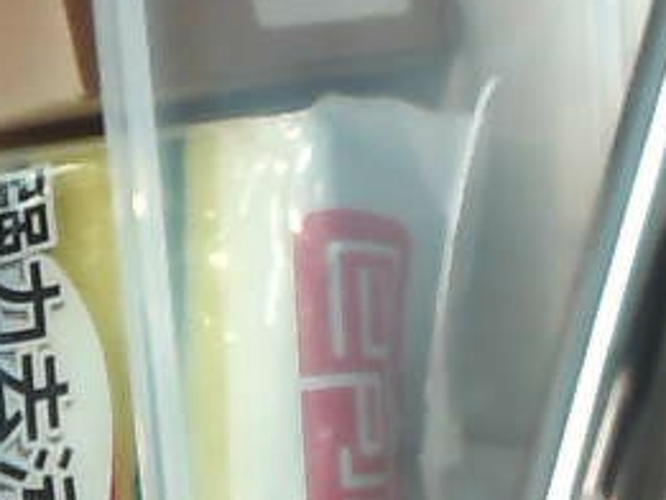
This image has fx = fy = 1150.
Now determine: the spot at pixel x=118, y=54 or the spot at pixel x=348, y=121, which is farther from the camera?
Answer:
The spot at pixel x=348, y=121.
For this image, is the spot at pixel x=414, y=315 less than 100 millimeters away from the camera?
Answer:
No.
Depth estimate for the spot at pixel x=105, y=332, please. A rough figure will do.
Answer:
196 millimeters.
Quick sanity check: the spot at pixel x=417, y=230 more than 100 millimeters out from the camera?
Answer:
Yes.
